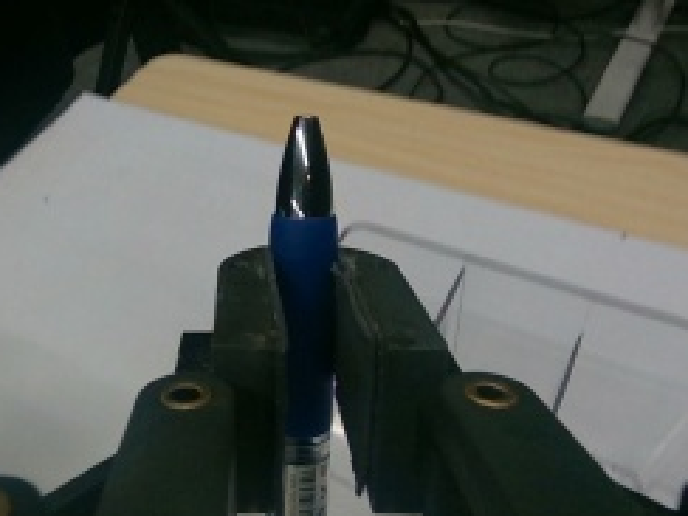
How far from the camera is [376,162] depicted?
1.405ft

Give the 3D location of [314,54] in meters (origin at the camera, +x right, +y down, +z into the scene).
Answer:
(-0.082, -0.532, 1.617)

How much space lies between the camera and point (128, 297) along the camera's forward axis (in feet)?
1.116

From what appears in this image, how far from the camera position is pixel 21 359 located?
31.6cm

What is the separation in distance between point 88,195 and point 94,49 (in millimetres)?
1469

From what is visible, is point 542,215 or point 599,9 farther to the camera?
point 599,9

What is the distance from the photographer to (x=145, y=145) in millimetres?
429

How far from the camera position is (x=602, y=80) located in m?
1.408

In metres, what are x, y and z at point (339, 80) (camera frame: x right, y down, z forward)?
(-0.016, -0.440, 1.538)

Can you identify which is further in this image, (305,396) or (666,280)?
(666,280)

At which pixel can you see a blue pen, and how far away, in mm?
(305, 224), 97 mm

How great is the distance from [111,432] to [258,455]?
241mm

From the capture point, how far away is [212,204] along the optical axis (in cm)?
38.4

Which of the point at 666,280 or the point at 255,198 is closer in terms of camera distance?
the point at 666,280

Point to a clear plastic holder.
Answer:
[579, 351]

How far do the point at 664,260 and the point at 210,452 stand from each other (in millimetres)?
322

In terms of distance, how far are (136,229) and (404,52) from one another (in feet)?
4.400

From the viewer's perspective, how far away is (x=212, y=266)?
1.151ft

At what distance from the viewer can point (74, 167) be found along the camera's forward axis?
418mm
